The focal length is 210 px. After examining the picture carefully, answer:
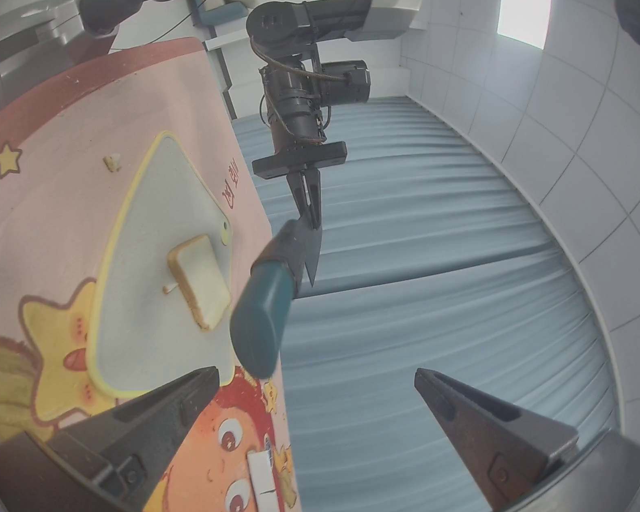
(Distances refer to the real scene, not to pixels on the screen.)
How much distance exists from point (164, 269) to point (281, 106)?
8.03 inches

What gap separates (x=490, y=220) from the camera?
1.318 m

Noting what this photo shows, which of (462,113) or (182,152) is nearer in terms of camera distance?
(182,152)

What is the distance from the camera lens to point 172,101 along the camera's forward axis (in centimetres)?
19.7

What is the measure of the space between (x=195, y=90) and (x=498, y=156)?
2.546m

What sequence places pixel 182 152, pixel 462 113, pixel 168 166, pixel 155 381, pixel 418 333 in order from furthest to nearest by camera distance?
pixel 462 113
pixel 418 333
pixel 182 152
pixel 168 166
pixel 155 381

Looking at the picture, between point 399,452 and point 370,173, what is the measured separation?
1.824 meters

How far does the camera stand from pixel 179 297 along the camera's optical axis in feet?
0.576

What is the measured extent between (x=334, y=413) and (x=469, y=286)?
1.000m

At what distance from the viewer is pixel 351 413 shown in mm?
770

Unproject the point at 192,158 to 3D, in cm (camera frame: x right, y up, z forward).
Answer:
(-17.1, 13.4, 24.5)

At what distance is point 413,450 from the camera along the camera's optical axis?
2.097 ft

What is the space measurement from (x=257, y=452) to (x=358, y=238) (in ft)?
3.869

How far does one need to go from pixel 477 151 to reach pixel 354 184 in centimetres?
162.0

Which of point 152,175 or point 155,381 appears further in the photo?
point 152,175

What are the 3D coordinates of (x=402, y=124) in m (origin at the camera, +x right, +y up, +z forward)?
(0.986, 1.597, 2.223)

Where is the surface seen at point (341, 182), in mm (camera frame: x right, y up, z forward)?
(170, 582, 1612)

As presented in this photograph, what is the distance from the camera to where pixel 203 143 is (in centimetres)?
28.1

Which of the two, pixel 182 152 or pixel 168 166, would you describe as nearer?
pixel 168 166

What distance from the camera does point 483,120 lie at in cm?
166.4

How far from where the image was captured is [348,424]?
0.741 meters

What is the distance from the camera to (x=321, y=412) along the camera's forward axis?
0.781 meters

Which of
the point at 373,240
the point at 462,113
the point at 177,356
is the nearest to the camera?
the point at 177,356
